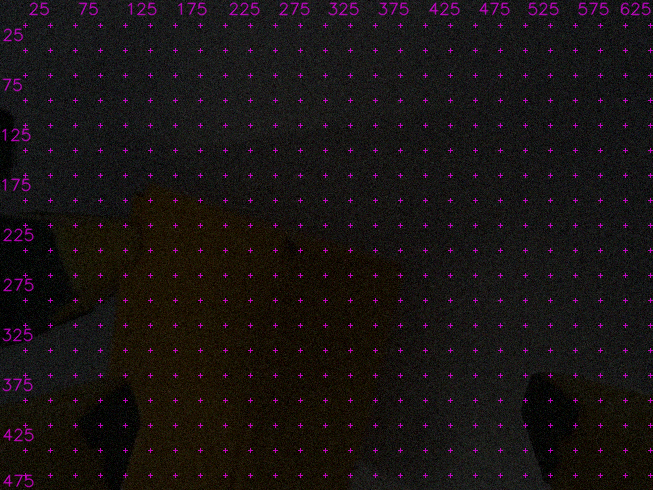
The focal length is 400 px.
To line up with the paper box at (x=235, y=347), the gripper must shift left.
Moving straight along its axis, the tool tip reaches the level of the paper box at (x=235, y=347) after 3.0 cm.
